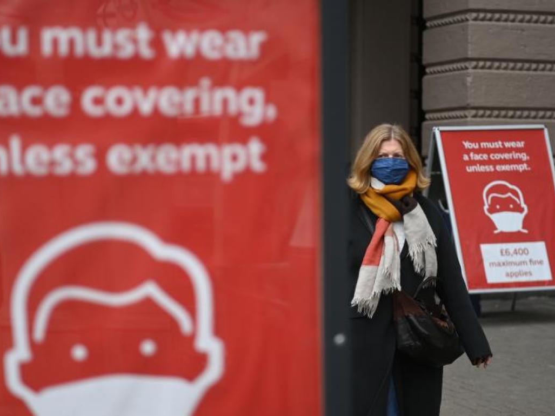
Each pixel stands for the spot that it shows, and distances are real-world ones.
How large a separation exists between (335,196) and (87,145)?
518 mm

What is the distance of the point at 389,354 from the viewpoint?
9.49m

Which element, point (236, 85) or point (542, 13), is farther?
point (542, 13)

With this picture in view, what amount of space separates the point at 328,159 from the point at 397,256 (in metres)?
5.02

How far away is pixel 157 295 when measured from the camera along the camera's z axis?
440cm

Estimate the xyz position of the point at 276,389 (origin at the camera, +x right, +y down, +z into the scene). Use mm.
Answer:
(-1, 352, 4559)

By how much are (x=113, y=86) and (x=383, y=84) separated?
79.2 feet

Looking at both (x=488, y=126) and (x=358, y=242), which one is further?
(x=488, y=126)

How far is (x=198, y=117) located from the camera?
442 centimetres

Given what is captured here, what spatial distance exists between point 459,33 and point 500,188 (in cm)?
492

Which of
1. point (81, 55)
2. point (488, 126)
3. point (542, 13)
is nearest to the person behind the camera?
point (81, 55)

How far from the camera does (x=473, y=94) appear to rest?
2464cm

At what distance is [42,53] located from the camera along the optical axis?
431cm

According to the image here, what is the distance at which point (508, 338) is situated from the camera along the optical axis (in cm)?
1969

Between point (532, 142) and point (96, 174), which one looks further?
point (532, 142)

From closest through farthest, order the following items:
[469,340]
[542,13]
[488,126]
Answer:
1. [469,340]
2. [488,126]
3. [542,13]

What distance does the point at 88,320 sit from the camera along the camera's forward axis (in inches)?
172

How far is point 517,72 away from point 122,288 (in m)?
21.0

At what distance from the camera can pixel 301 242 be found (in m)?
4.56

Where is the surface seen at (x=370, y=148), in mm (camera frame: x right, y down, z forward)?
(387, -248, 9816)

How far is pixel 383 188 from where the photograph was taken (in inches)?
381

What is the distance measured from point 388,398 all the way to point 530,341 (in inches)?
389

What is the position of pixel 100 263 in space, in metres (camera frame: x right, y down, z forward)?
(-0.33, 0.10, 4.37)
